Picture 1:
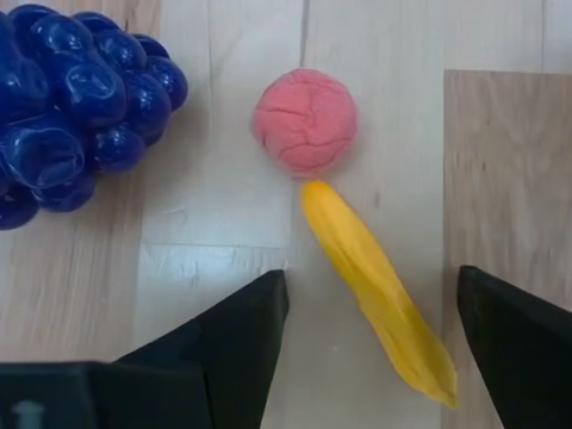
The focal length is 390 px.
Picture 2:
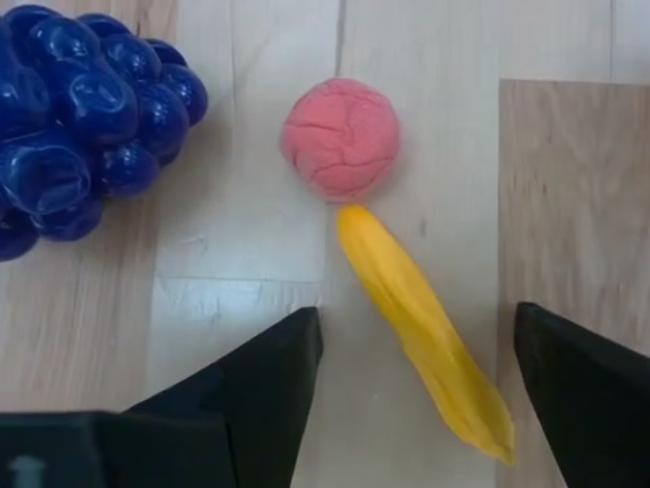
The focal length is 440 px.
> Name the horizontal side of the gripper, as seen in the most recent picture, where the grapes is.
Left.
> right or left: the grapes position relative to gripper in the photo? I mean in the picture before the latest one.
Left.
